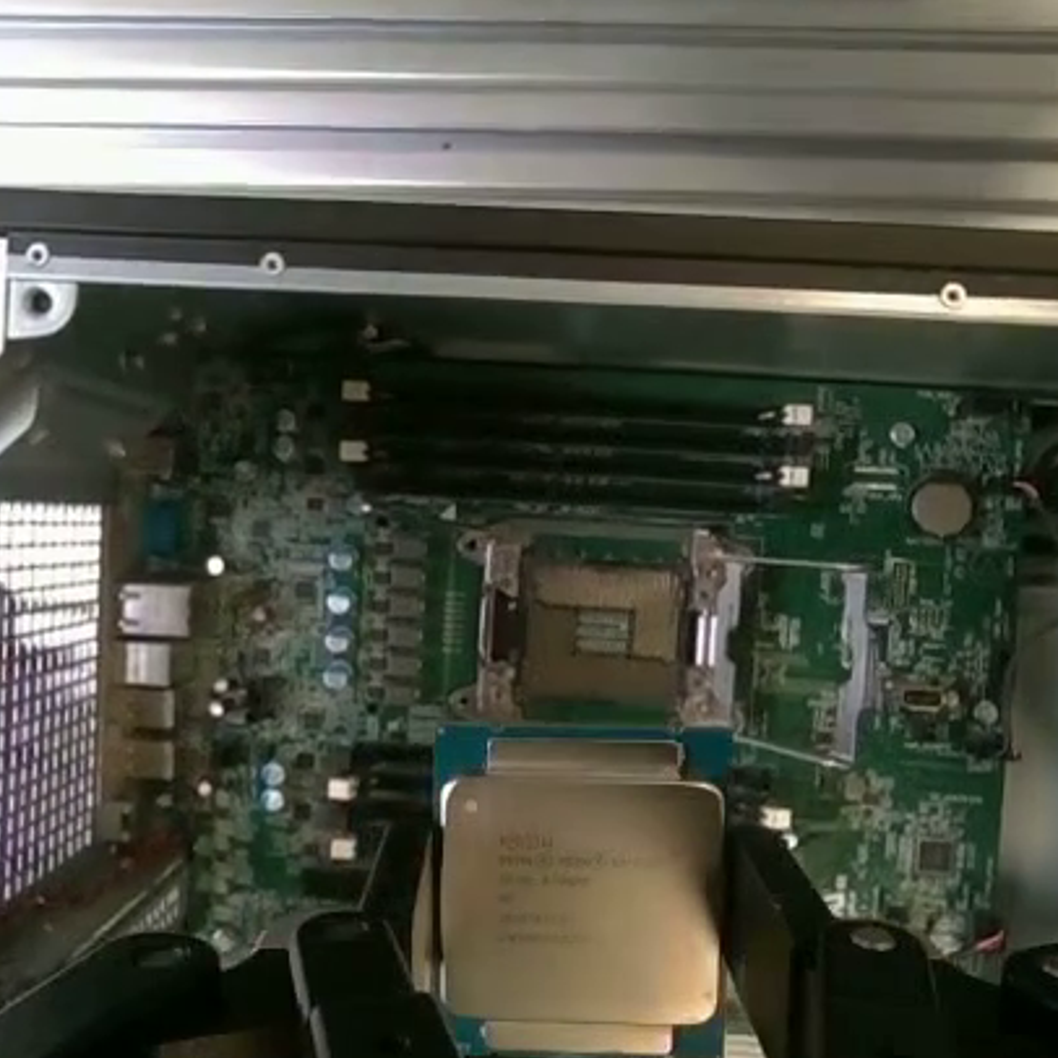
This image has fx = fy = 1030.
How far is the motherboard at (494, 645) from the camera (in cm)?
35.2
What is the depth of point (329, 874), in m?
0.368
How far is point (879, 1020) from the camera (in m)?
0.086
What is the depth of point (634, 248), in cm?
20.9
